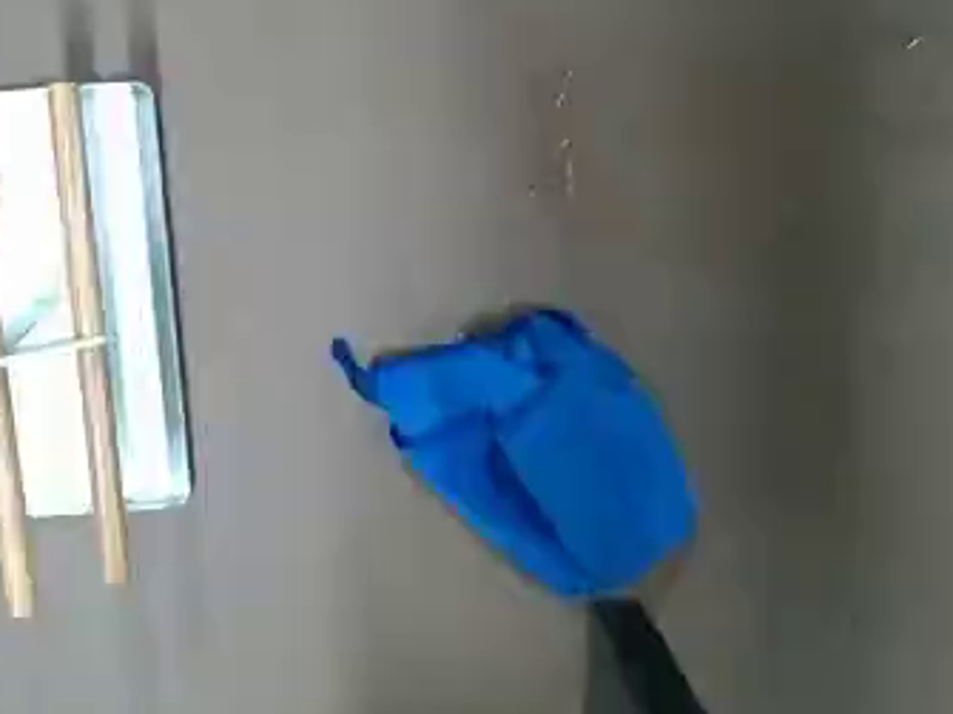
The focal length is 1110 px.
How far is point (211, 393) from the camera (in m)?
0.630
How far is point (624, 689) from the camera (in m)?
0.118
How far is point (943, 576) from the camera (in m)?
0.650
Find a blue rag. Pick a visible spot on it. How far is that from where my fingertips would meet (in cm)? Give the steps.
Where the fingertips would meet: pixel (268, 615), depth: about 15.6 cm
Blue rag: pixel (527, 425), depth: about 60.4 cm
Forward = object depth - fingertip depth = 60.4 - 15.6 = 44.8 cm
Right of the fingertips: about 11.8 cm
Down from the fingertips: about 4.1 cm
Straight-line distance = sqrt(forward^2 + right^2 + down^2) = sqrt(44.8^2 + 11.8^2 + 4.1^2) = 46.5 cm
